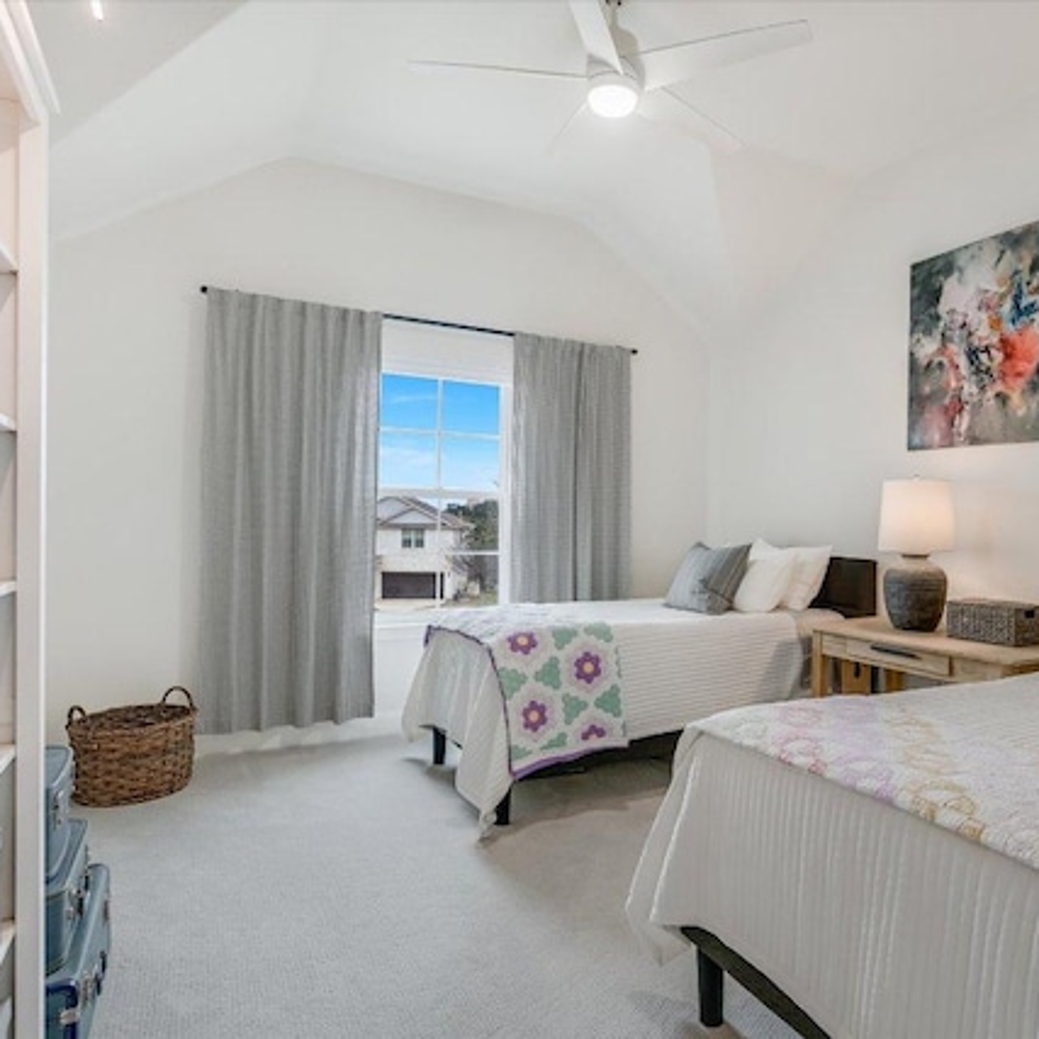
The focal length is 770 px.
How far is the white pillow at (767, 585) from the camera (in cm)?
371.9
